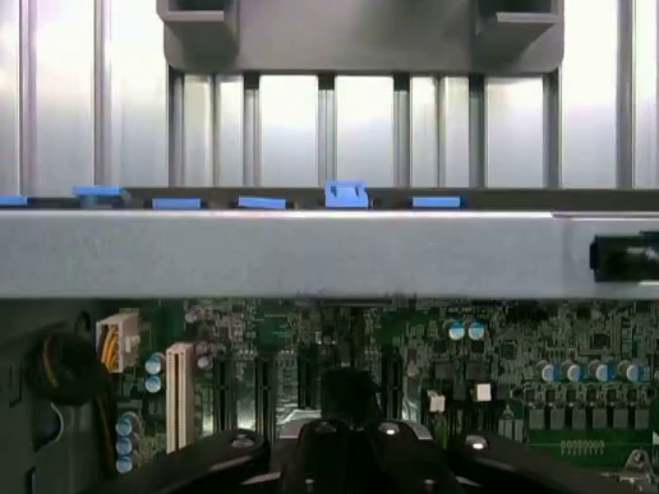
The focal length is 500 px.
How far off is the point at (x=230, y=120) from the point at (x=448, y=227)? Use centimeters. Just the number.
19.3
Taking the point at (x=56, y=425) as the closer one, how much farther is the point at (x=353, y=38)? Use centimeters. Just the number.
5.0
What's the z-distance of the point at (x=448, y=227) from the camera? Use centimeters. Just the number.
9.7
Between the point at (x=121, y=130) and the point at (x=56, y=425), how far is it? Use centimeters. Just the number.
14.6
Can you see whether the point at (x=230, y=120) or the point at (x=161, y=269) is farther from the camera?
point at (x=230, y=120)
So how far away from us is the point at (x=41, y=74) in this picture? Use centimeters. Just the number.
26.0
